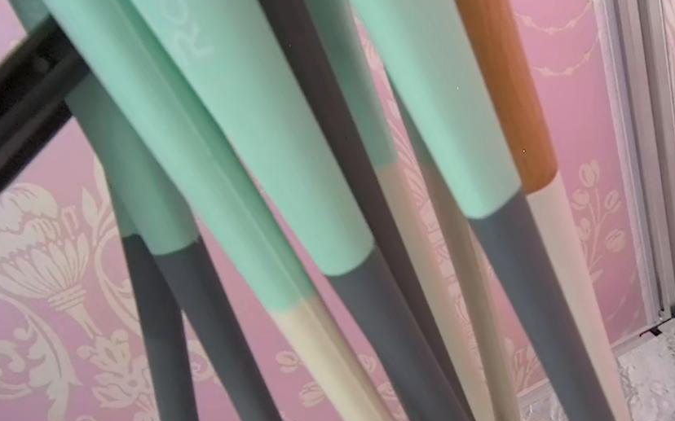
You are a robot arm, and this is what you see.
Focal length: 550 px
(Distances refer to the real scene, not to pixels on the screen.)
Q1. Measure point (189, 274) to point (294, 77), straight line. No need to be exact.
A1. Best guess: 6 centimeters.

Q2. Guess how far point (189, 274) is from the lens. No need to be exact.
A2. It's about 13 centimeters away.

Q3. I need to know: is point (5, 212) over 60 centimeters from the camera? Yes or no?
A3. No.

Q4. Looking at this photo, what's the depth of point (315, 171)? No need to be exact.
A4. Close to 9 centimeters.

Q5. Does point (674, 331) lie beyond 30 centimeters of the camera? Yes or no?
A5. Yes.

